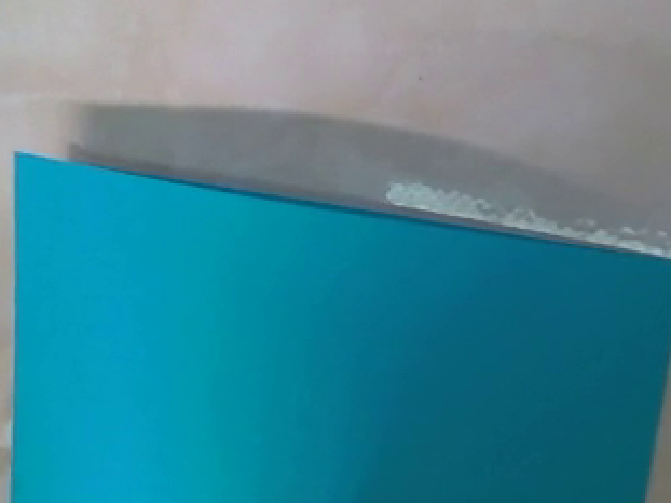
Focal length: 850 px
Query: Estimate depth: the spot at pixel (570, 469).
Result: About 9.0 cm.
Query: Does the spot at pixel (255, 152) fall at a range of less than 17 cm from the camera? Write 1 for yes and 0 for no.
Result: 1
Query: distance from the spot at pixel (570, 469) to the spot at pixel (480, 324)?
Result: Best guess: 1.9 cm.
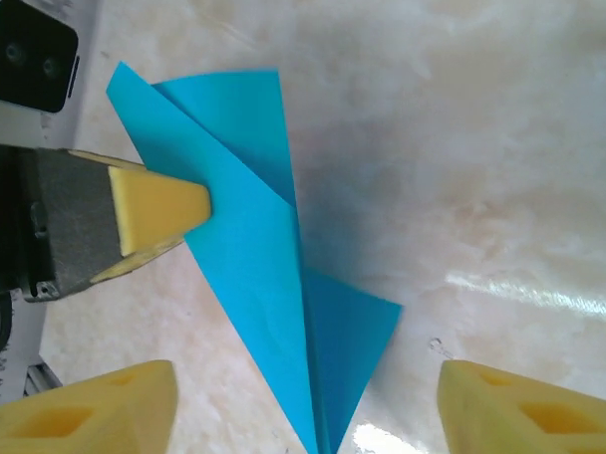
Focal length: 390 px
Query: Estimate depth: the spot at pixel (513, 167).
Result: About 18.1 cm.
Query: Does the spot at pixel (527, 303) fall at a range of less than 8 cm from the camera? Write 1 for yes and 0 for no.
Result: 0
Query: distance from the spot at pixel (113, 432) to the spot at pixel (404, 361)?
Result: Best guess: 16.6 cm.
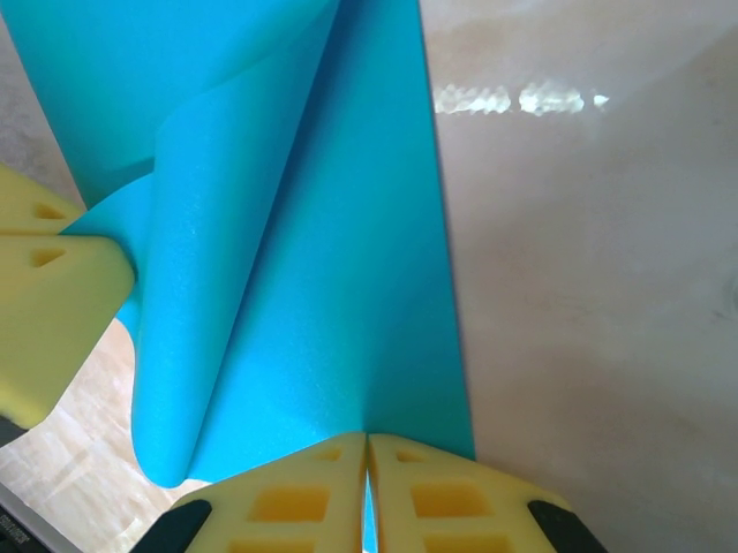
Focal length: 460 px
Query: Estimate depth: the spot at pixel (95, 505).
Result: About 21.5 cm.
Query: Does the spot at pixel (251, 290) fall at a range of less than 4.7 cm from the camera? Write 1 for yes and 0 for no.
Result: 0
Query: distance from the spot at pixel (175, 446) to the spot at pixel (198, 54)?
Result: Best guess: 8.8 cm.
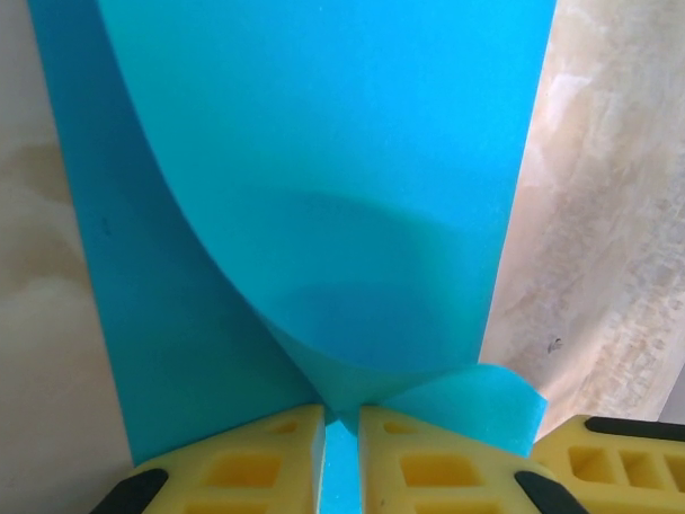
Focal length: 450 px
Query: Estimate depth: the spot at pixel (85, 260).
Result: About 5.2 cm.
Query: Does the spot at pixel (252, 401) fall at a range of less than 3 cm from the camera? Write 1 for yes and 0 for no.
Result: 0
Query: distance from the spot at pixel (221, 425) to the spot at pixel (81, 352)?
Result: Best guess: 2.9 cm.
